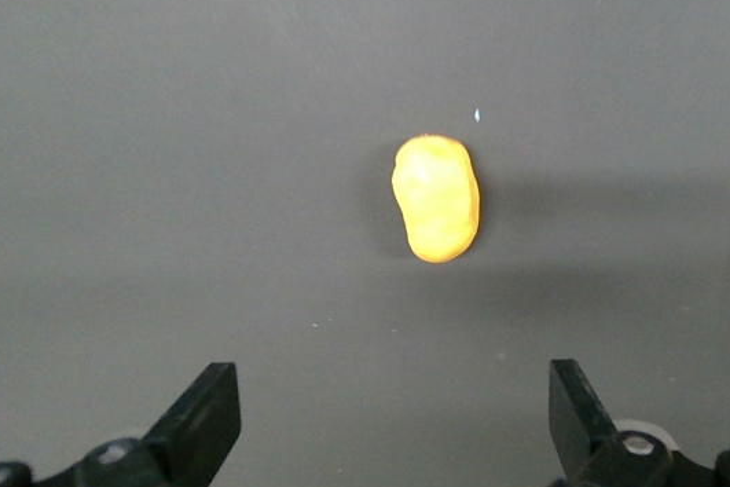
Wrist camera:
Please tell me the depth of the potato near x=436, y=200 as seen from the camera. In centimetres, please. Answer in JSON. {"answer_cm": 37.6}
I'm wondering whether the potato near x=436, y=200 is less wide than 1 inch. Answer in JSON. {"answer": false}
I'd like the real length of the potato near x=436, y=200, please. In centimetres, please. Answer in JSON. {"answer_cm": 9.4}
